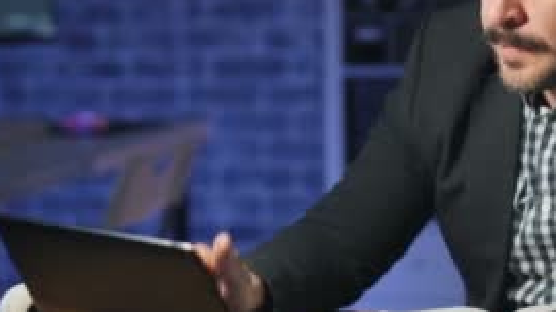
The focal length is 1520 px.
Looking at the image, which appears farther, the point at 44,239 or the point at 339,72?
the point at 339,72

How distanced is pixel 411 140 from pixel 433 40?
0.16 meters

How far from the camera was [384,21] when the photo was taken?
505 cm

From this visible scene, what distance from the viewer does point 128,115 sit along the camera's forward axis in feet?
18.9

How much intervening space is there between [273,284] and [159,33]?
400 centimetres

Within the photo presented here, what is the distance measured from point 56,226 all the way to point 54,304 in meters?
0.13

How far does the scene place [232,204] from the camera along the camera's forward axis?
5.73 m

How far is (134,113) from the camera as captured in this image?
577 cm

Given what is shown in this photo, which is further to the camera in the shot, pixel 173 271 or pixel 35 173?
pixel 35 173

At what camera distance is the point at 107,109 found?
19.1ft

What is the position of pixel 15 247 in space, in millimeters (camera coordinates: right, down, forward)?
(-257, 90, 1516)

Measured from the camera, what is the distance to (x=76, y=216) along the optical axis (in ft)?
19.4

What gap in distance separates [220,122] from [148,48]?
15.4 inches

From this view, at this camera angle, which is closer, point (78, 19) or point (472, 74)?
point (472, 74)

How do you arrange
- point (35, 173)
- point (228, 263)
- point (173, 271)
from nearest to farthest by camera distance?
point (173, 271)
point (228, 263)
point (35, 173)

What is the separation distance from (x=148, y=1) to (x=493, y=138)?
3.85 metres

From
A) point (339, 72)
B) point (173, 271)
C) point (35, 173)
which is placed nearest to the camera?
point (173, 271)

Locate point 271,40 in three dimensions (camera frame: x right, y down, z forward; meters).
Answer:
(-0.02, -0.43, 5.61)

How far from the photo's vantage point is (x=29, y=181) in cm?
354

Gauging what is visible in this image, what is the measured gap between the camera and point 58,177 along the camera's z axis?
12.1ft

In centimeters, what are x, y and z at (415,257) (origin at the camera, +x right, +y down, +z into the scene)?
(44, 32, 484)

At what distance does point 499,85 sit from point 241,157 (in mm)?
3695

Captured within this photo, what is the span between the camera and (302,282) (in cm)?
184
